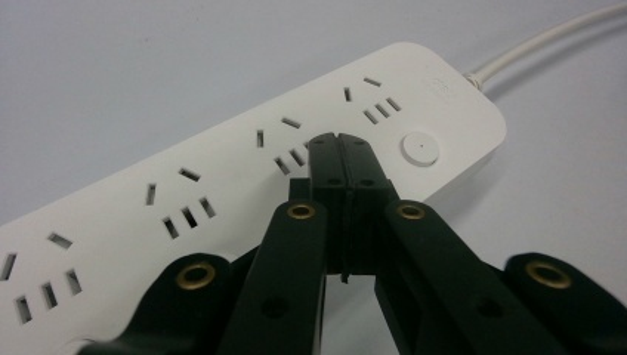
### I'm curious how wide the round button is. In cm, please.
1.5 cm

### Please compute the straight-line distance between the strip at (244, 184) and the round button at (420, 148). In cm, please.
6.8 cm

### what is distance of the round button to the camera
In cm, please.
12.4 cm

